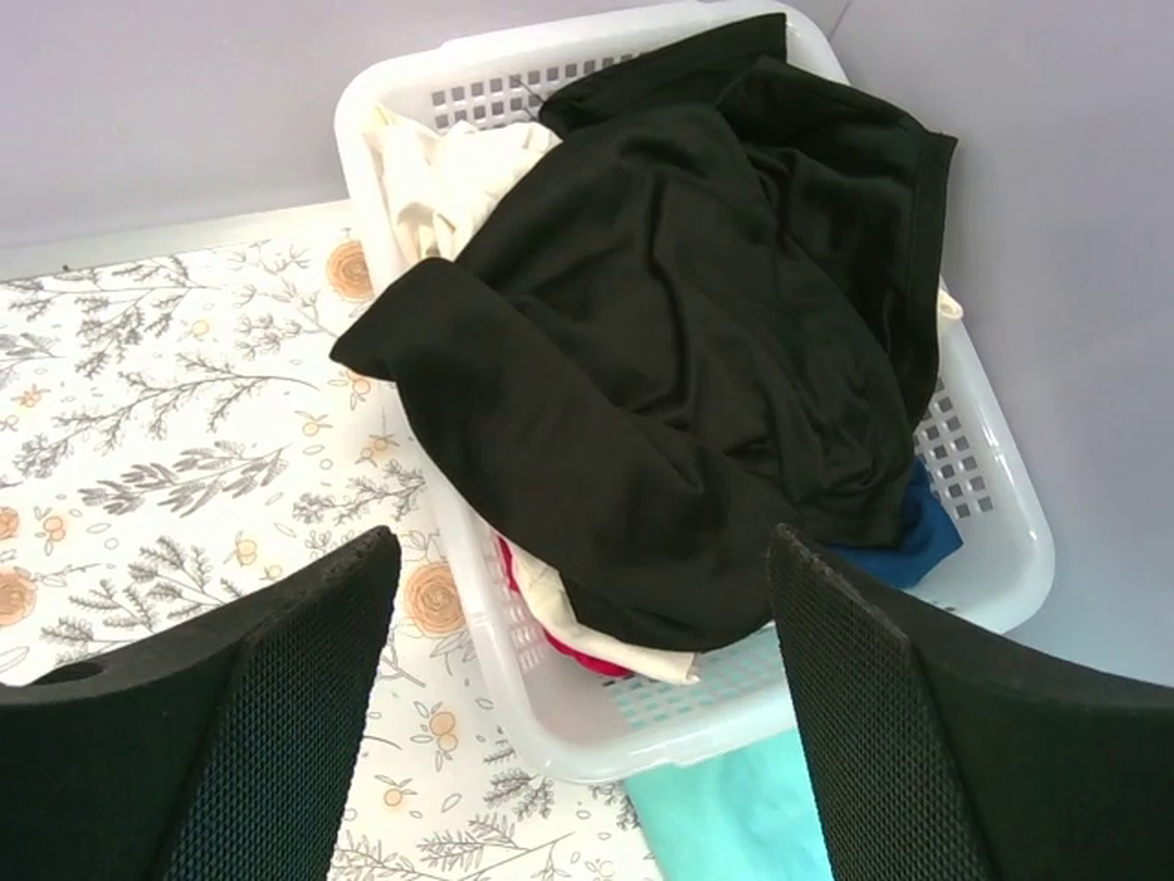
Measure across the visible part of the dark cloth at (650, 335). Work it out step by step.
Physical size ≈ 23.8 cm
Endpoints: (516, 189), (844, 545)
Size in pixels = sqrt((844 - 516)^2 + (545 - 189)^2) = 484 px
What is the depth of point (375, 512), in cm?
40.1
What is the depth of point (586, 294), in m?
0.33
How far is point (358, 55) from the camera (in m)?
0.36
